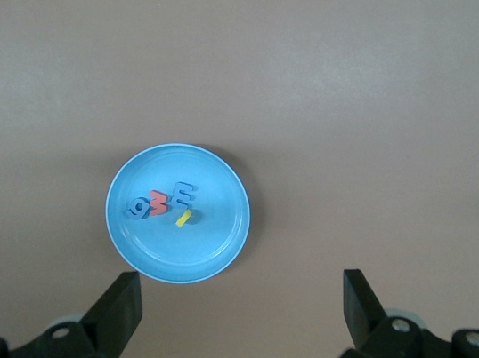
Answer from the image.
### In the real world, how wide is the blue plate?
19.6 centimeters

